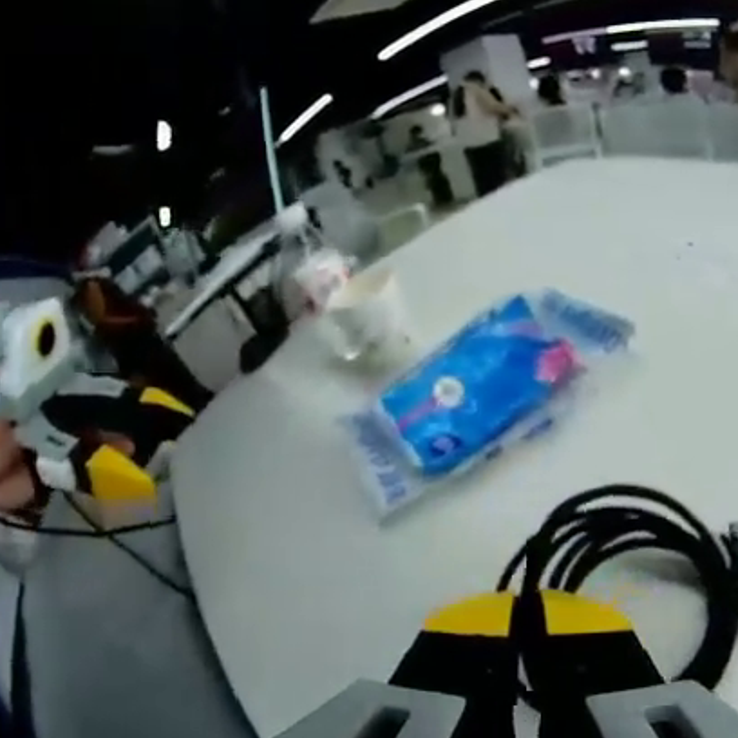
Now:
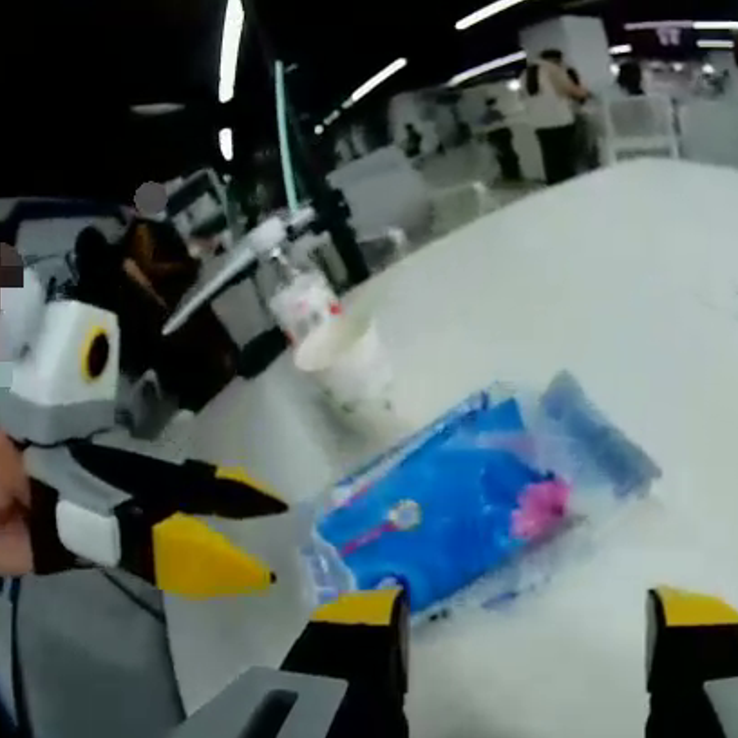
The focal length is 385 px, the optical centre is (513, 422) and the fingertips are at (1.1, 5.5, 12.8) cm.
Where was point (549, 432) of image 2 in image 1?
[548, 319]
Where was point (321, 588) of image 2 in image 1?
[381, 469]
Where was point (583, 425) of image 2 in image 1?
[571, 312]
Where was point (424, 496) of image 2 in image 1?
[461, 373]
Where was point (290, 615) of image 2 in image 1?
[352, 505]
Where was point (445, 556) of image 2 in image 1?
[486, 410]
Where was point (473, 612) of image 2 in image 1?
[518, 443]
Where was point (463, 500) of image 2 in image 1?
[493, 369]
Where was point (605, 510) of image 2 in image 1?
[599, 363]
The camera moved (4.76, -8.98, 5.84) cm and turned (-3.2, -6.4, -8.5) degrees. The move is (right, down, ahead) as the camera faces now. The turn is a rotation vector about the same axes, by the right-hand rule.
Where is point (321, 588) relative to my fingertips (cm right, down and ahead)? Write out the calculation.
Same point in image 1: (381, 469)
Lens distortion: too large to triangulate
Depth by eye ≈ 18.6 cm
Right of the camera ≈ -11.1 cm
Down from the camera ≈ 9.6 cm
From the fingertips = (right, down, depth) − fingertips = (-11.1, 9.6, 18.6) − (1.1, 5.5, 12.8) = (-12.2, 4.1, 5.8) cm
Between the fingers? no
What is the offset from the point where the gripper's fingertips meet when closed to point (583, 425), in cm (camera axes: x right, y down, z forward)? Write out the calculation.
Same point in image 1: (571, 312)
Lens distortion: small
Without the rotation = (571, 312) rotated by (3.2, 6.4, 8.5) degrees = (635, 299)
Parallax in y = 299 − 425 = -126 px
Pixels from centre = 299 − 422 = -123 px
Depth = (focal length × move down − pixels from centre × move ahead) / parallax = (385 × (-8.98) − (-123) × 5.84) / (-126) = (-3457.3 − (-718.32)) / (-126) = -2738.98 / (-126) = 21.7 cm
Right of the camera = (x − centre x) × depth / focal length = (583 − 513) × 21.7 / 385 = 3.9 cm
Down from the camera = (y − centre y) × depth / focal length = (425 − 422) × 21.7 / 385 = 0.2 cm
From the fingertips = (right, down, depth) − fingertips = (3.9, 0.2, 21.7) − (1.1, 5.5, 12.8) = (2.8, -5.3, 8.9) cm
Between the fingers? no
